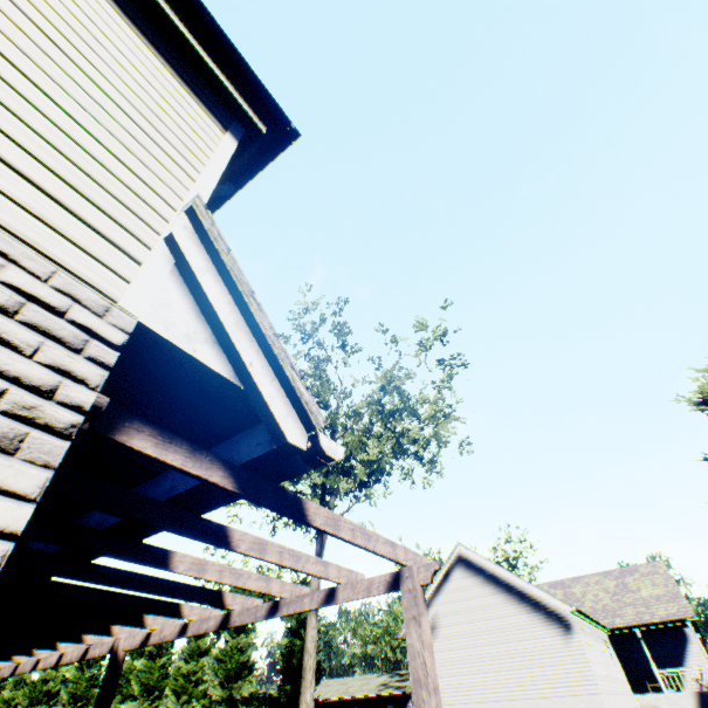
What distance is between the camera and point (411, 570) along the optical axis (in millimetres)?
3412

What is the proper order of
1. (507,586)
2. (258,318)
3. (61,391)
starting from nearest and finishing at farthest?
(61,391)
(258,318)
(507,586)

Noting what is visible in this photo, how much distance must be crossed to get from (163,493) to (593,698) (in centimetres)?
2492

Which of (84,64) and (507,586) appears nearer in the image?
(84,64)

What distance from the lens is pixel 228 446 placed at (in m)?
2.62

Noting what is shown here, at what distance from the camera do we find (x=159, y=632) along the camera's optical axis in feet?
16.3

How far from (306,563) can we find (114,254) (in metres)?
3.05

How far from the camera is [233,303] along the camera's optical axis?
2.41 meters

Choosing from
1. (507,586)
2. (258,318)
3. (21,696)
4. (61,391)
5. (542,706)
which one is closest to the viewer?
(61,391)

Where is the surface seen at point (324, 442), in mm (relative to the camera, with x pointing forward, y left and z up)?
(2391, 189, -573)

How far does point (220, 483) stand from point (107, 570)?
2477mm

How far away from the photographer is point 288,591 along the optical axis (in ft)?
13.7

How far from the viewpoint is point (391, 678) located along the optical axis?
45802mm

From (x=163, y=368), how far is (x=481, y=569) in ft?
88.4

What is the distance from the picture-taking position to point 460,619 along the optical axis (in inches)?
892

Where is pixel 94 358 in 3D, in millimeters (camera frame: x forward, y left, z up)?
(1599, 1112, -22)

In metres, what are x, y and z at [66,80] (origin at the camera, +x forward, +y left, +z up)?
(2.22, 1.70, 1.61)

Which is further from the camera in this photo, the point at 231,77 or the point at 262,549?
the point at 231,77

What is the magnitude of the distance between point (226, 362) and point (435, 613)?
27.7 meters

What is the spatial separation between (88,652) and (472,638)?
2299cm

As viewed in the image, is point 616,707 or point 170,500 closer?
point 170,500

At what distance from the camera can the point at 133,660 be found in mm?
39540

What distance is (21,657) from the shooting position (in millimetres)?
6623
